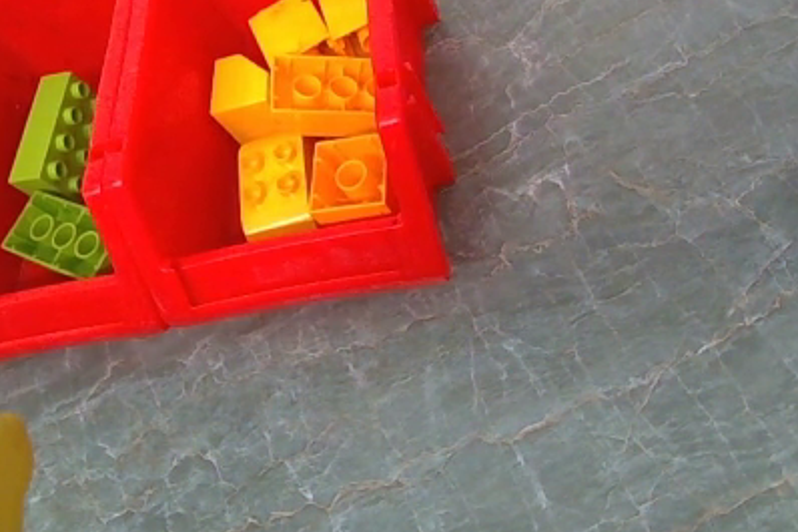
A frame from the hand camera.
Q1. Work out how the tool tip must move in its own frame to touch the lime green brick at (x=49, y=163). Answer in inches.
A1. 7.2 in left, 3.8 in down and 10.7 in forward

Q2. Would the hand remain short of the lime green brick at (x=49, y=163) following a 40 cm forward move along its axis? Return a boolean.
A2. false

